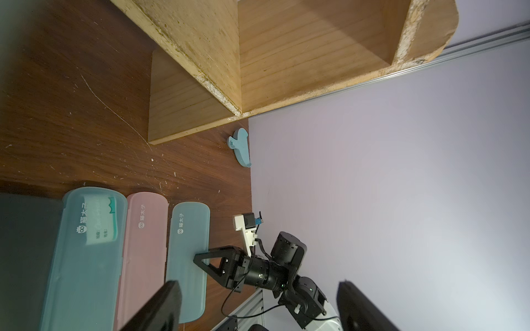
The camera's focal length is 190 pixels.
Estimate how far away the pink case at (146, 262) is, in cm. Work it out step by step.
True size: about 7.3 cm
Opposite edges: (123, 260), (164, 264)
Apparent size = sqrt((164 - 123)^2 + (264 - 260)^2) = 41 px
Distance from the camera = focal length * true size / apparent size = 190 * 7.3 / 41 = 33.8 cm
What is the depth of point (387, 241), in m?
0.61
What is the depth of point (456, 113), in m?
0.58
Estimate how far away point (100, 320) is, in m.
0.26
